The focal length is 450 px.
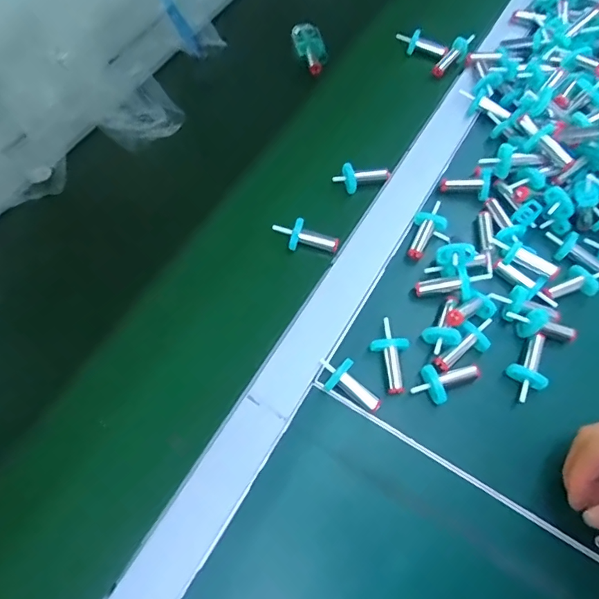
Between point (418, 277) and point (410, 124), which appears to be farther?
point (410, 124)

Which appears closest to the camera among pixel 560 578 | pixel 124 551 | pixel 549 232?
pixel 560 578

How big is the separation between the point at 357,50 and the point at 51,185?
0.380m

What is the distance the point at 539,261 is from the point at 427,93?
0.277m

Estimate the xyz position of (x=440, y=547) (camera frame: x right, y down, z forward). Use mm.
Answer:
(120, 211, 386)

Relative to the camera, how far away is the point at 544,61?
496 mm

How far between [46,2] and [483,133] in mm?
467

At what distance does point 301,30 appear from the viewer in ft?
1.821

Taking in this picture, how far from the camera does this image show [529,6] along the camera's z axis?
0.559m

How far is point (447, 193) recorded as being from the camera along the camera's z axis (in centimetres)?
46.0

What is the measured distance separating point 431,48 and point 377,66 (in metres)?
0.066

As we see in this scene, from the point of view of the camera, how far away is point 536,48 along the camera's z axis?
520 mm

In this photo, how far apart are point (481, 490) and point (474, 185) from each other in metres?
0.280

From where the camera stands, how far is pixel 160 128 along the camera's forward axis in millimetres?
442

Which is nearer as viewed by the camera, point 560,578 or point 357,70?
point 560,578

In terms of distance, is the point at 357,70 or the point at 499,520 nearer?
the point at 499,520

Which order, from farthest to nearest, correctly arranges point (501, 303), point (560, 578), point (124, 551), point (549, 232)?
point (124, 551) > point (549, 232) > point (501, 303) > point (560, 578)

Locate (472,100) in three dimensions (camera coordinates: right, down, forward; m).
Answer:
(0.190, -0.218, 0.497)

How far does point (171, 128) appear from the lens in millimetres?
443

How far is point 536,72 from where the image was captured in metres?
0.476

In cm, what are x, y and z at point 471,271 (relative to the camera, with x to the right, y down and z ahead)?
(16.0, -2.6, 42.2)

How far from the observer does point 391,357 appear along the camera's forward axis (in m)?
0.377

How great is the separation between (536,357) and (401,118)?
33.8 cm
